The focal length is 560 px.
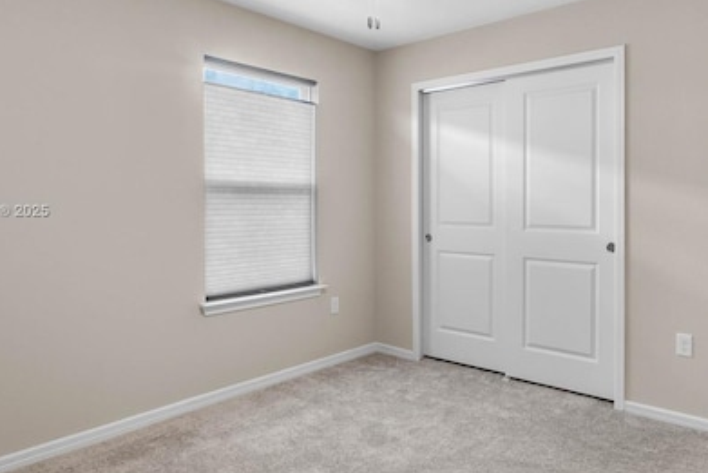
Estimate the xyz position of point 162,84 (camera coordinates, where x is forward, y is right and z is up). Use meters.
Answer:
(3.25, -1.09, 0.87)

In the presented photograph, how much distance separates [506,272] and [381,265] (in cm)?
112

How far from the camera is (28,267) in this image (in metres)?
2.79

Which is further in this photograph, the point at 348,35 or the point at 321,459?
the point at 348,35

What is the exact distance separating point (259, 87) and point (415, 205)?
1.45m

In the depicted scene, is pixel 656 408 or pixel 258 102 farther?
pixel 258 102

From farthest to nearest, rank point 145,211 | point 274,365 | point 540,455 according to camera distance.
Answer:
point 274,365
point 145,211
point 540,455

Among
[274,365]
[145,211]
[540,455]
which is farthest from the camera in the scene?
[274,365]

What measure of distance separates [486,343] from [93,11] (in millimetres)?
3210

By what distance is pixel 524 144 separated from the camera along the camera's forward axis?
3.68m

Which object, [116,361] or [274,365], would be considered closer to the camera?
[116,361]

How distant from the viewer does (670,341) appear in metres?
3.06

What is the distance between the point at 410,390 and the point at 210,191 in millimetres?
1808

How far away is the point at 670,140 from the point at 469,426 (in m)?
1.95

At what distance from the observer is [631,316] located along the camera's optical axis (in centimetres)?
321

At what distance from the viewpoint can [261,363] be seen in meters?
3.83

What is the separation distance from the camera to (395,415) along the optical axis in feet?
10.7

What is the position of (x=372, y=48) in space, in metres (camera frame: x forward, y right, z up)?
(4.46, 0.16, 1.53)

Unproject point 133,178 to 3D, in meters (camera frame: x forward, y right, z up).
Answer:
(3.17, -1.20, 0.32)

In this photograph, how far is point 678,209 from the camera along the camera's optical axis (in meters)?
2.99

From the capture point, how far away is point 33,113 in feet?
9.14

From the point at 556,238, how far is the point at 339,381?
5.77 feet

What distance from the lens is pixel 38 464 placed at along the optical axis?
2.81 metres
